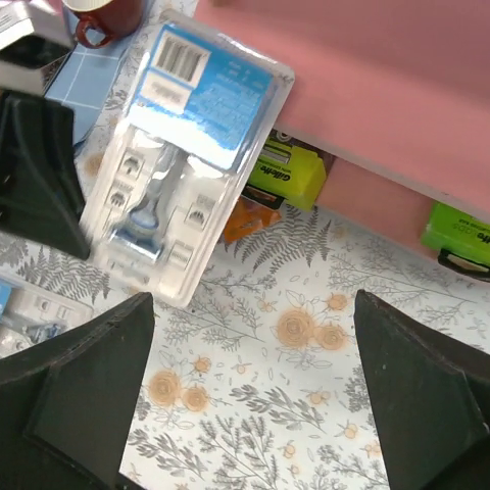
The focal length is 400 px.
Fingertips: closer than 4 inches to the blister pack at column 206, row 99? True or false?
false
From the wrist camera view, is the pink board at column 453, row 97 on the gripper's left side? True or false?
false
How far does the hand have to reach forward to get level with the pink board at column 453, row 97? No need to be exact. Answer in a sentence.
Projected onto the approach axis, the distance from the fingertips to the pink board at column 453, row 97 comes to 7 inches.
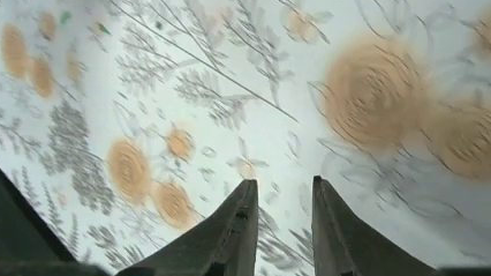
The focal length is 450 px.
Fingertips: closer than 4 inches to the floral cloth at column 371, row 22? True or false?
true
